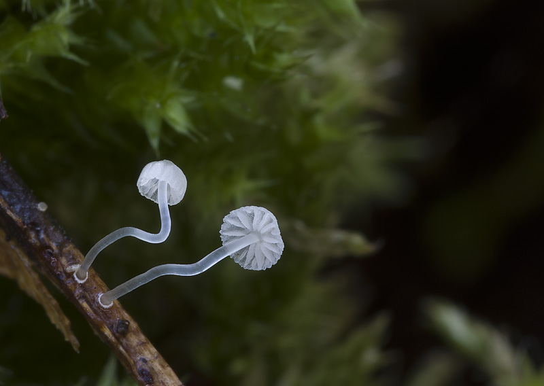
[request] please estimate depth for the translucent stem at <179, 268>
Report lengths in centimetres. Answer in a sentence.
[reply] In camera coordinates, the translucent stem at <179, 268> has a depth of 5.3 cm.
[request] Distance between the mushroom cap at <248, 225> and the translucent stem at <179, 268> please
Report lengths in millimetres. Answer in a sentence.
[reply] A string stretched from the mushroom cap at <248, 225> to the translucent stem at <179, 268> would measure 5 mm.
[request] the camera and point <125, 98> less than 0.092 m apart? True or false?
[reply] true
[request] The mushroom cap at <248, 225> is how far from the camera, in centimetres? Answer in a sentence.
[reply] From where the picture was taken, the mushroom cap at <248, 225> is about 5.2 cm away.
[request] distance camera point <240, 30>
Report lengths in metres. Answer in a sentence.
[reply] In camera coordinates, point <240, 30> has a depth of 0.068 m.
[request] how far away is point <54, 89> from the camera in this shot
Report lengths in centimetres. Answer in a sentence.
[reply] Along the camera's viewing axis, point <54, 89> is 7.0 cm out.
